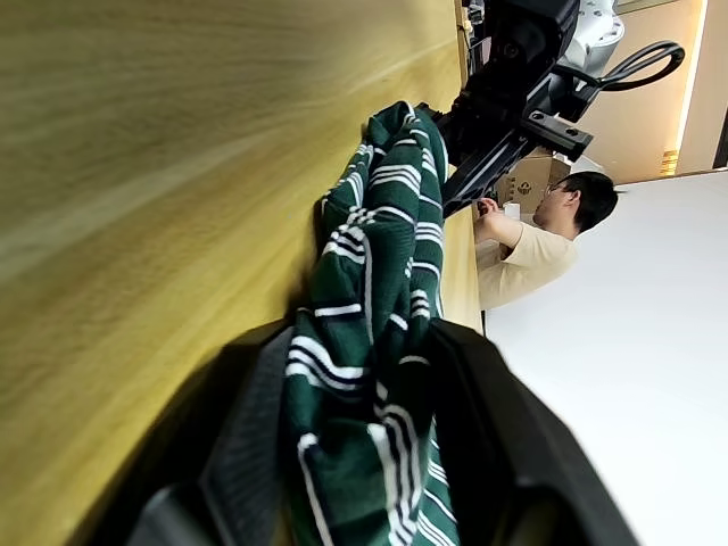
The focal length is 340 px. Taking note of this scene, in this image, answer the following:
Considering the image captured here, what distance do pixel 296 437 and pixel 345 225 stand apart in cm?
6.7

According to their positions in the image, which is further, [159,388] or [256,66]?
[256,66]

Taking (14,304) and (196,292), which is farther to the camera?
(196,292)

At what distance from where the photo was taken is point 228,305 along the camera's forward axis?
8.3cm

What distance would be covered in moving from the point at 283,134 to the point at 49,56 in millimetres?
64

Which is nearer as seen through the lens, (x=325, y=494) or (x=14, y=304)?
(x=14, y=304)

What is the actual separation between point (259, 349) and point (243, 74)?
72 mm

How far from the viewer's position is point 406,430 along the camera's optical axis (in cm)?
8.3

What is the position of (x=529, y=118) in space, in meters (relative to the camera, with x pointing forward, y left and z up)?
(0.240, -0.114, 0.122)

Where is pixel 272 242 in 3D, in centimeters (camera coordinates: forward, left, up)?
(9.9, 2.7, 1.5)

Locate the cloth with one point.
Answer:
[375,286]

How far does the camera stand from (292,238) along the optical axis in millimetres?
110

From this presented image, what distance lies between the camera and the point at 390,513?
0.080 meters

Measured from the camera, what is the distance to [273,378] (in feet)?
0.254

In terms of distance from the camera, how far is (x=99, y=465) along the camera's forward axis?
0.181 ft

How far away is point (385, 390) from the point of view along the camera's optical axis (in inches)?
3.52

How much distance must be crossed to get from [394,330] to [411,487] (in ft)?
0.126

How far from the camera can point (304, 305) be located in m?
0.112
